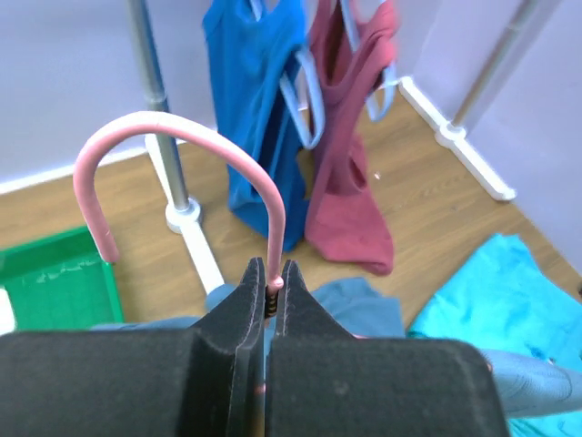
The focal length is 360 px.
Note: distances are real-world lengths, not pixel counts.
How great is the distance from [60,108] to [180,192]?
0.24 meters

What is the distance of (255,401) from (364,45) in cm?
30.0

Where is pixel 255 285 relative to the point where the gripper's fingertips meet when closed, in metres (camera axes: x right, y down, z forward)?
(-0.005, 0.001, -0.038)

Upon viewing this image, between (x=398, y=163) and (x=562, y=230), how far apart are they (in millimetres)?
328

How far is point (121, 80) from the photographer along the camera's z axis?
0.56 metres

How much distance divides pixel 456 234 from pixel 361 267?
0.655 ft

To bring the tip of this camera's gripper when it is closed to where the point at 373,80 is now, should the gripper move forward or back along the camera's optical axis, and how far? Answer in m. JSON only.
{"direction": "forward", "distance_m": 0.140}

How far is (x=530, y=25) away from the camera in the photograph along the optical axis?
23.77 inches

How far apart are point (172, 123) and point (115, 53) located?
1.777 ft

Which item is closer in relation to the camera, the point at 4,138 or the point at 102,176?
the point at 4,138

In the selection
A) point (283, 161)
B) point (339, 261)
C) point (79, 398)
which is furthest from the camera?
point (339, 261)

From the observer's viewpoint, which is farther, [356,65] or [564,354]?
[564,354]

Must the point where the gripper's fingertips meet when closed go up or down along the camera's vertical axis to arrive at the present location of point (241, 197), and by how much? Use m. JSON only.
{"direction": "up", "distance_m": 0.051}

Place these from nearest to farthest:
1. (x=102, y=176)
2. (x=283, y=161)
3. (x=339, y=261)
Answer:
(x=283, y=161) → (x=339, y=261) → (x=102, y=176)

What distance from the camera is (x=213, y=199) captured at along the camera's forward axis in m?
0.64

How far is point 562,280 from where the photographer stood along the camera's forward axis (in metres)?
0.62

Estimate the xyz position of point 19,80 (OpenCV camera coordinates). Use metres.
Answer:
(-0.385, -0.200, 0.495)

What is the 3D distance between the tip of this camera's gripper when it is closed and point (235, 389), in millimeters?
96

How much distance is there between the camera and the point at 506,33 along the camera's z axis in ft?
1.85

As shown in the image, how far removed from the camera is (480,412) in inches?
1.15

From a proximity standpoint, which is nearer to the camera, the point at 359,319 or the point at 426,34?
the point at 359,319

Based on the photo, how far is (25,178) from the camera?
0.61 m

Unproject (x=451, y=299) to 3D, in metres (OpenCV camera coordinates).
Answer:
(0.247, 0.120, 0.553)

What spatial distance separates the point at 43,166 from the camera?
0.61 metres

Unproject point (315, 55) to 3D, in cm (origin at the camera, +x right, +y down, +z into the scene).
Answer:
(2.9, -22.1, 46.9)

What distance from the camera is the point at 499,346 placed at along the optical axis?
0.52 meters

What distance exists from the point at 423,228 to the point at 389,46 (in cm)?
43.6
